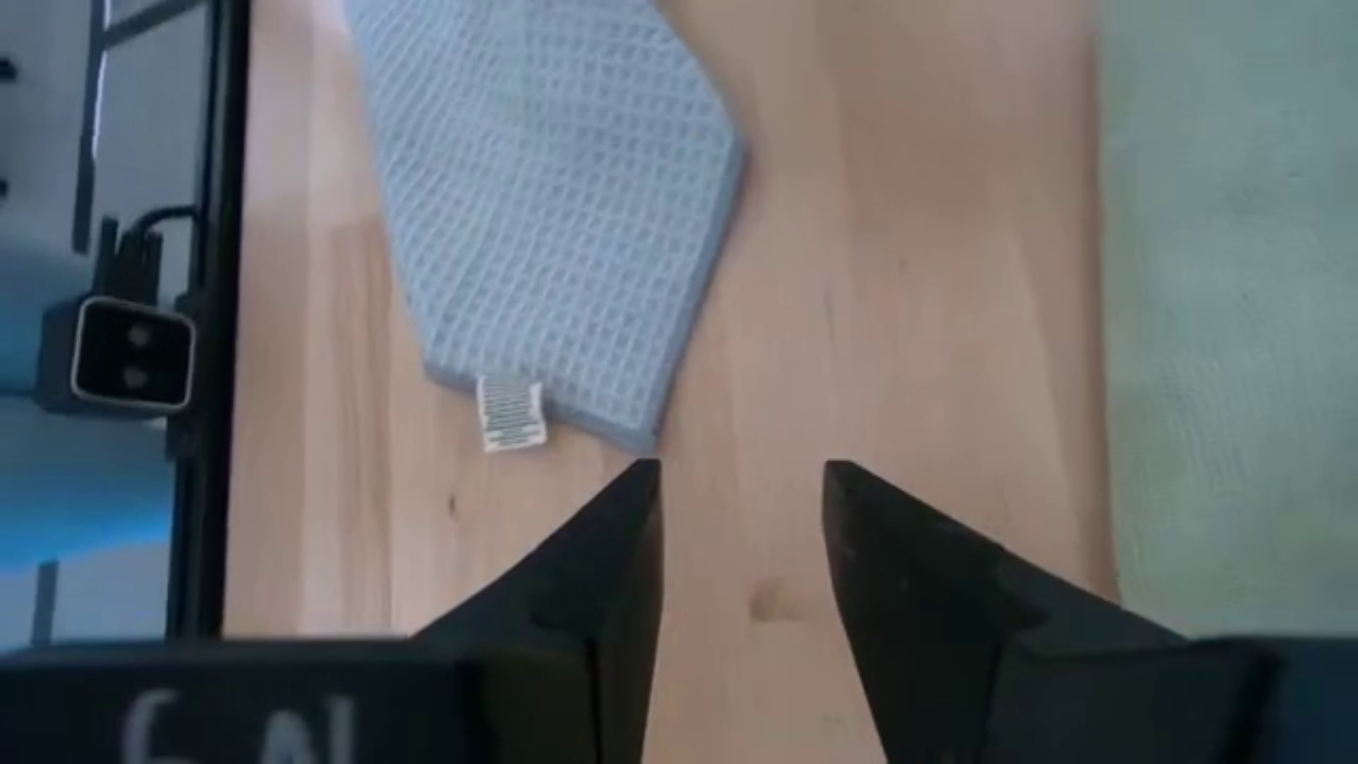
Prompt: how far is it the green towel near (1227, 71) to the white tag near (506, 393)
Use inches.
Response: Roughly 8.6 in

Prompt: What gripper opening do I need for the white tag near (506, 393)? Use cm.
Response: Roughly 2.1 cm

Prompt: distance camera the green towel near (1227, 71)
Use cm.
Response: Roughly 16.4 cm

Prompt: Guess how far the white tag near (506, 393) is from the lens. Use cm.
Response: Roughly 23.7 cm

